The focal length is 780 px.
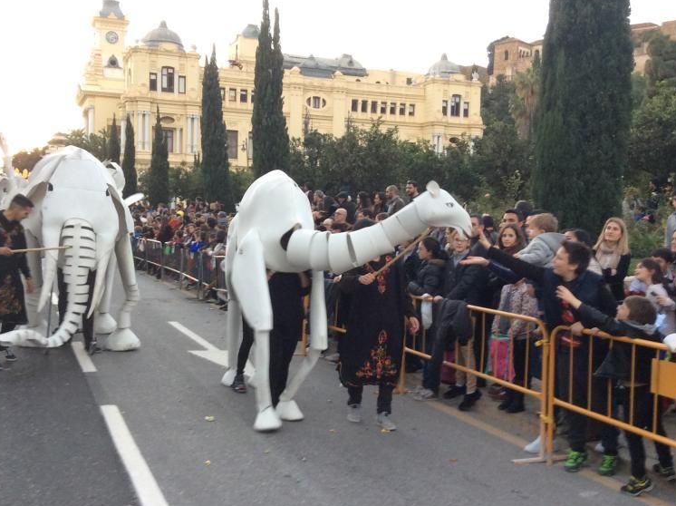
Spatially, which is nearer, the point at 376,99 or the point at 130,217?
the point at 130,217

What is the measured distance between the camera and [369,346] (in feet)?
21.1

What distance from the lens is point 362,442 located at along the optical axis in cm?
622

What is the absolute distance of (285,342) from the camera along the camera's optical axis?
687cm

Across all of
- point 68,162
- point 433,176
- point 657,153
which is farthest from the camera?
point 433,176

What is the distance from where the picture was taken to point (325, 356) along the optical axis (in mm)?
9896

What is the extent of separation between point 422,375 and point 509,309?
1467 mm

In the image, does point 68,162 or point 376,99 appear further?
point 376,99

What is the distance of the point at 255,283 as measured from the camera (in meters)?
6.47

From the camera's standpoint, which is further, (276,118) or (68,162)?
(276,118)

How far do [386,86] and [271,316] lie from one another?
6742 cm

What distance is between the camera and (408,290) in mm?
7624

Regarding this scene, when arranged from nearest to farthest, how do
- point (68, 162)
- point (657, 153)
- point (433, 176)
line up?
point (68, 162)
point (657, 153)
point (433, 176)

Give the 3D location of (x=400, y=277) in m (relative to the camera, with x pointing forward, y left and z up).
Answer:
(6.65, -0.54, -0.21)

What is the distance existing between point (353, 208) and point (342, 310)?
637 centimetres

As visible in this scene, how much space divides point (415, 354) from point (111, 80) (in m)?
73.3

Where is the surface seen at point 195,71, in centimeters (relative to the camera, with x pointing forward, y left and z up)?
(6578, 1205, 1534)

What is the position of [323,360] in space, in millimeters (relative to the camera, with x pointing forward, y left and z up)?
(9763, 188, -1344)

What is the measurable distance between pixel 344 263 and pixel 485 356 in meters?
1.89

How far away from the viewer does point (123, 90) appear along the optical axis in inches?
2874

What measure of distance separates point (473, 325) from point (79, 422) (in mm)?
3534

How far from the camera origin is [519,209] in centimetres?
930

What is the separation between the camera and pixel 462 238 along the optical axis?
7.54 m
